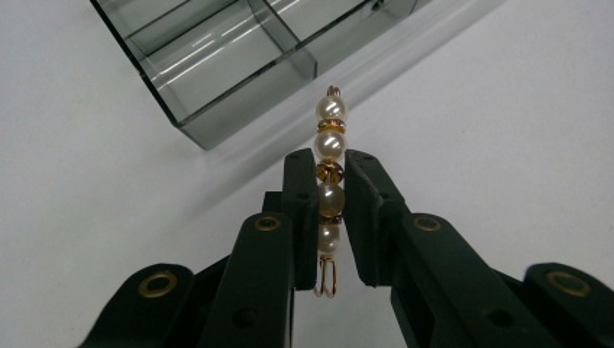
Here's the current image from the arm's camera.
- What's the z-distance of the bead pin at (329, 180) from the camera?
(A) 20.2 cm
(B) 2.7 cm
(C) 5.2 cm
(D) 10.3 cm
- D
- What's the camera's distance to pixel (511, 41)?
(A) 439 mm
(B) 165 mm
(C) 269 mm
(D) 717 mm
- B
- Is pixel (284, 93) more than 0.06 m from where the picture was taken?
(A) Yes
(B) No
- A
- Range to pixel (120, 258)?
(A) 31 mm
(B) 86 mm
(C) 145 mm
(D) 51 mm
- C
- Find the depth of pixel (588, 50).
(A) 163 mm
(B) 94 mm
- A
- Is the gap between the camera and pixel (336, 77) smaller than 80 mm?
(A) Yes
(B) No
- B
